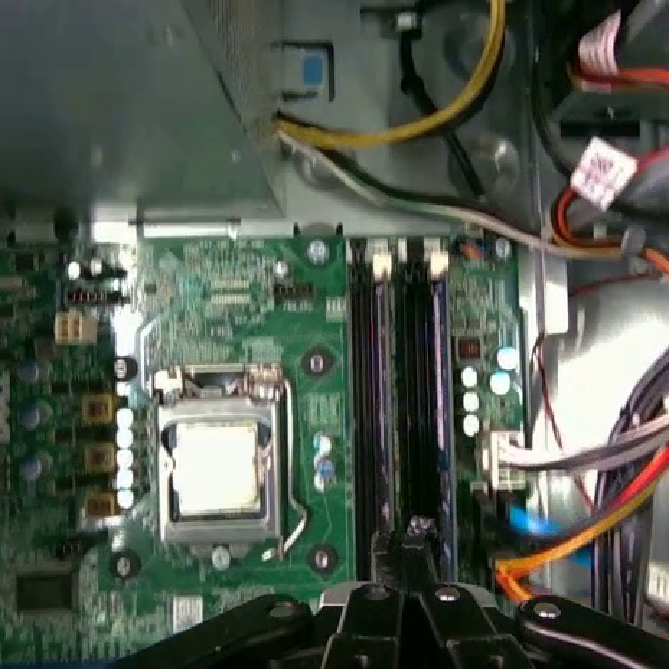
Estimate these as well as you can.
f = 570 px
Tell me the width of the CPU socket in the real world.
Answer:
4.5 cm.
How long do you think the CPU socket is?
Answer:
6.6 cm.
